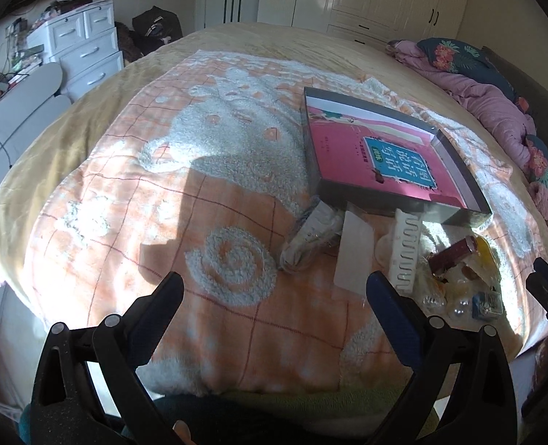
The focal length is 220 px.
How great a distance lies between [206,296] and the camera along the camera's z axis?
153 mm

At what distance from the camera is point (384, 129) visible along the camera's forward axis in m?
0.348

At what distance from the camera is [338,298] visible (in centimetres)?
17.4

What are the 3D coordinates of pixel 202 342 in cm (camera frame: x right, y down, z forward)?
(-5.0, 8.6, 13.7)

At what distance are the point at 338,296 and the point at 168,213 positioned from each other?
0.164m

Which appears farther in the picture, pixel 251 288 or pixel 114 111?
pixel 114 111

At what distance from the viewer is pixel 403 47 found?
94.4 centimetres

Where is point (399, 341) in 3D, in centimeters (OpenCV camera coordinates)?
(4.8, 4.6, 6.8)

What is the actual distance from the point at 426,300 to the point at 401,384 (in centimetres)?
8.2

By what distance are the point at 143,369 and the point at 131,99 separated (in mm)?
408

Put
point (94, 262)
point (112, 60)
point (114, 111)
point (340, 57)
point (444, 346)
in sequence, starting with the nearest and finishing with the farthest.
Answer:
point (444, 346) < point (94, 262) < point (114, 111) < point (340, 57) < point (112, 60)

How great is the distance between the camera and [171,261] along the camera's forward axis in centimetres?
16.1

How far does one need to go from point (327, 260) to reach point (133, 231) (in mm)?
175

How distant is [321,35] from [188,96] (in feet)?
4.219

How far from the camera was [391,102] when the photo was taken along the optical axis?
1.435ft

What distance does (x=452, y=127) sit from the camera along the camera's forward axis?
1.519ft

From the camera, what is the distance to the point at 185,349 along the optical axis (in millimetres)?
132

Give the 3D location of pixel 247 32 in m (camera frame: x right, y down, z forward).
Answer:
(-0.130, -0.910, 0.784)

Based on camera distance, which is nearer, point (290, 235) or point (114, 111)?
point (290, 235)

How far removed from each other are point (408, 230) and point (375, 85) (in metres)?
0.474

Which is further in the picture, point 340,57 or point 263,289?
point 340,57

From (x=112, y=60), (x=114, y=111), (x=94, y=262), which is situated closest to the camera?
(x=94, y=262)

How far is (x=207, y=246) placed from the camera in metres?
0.171
